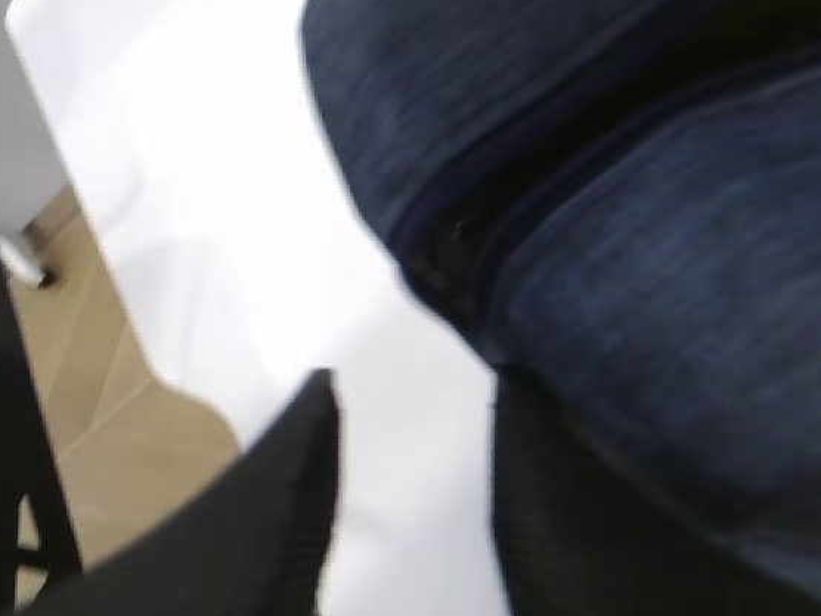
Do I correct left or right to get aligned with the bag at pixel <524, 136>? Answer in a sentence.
Relative to my fingers, the bag at pixel <524, 136> is on my right.
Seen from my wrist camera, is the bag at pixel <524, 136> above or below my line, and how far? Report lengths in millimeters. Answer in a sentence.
From the hand camera's perspective, the bag at pixel <524, 136> is offset from the gripper centerline by 47 millimeters up.
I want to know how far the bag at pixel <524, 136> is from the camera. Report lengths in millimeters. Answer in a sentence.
Looking through the camera, the bag at pixel <524, 136> is about 105 millimeters away.
